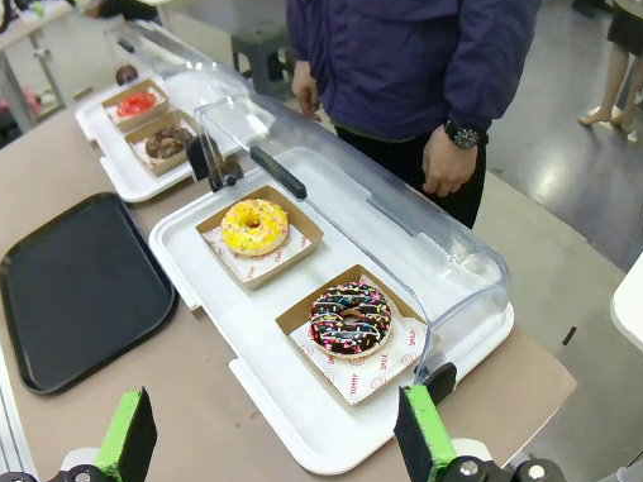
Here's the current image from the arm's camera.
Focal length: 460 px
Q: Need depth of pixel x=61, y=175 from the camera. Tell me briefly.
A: The depth is 839 mm.
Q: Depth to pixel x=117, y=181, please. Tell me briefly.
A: Pixel x=117, y=181 sits about 760 mm away.
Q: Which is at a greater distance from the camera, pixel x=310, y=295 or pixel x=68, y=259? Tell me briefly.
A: It's pixel x=68, y=259.
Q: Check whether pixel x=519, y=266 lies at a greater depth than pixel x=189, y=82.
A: Yes
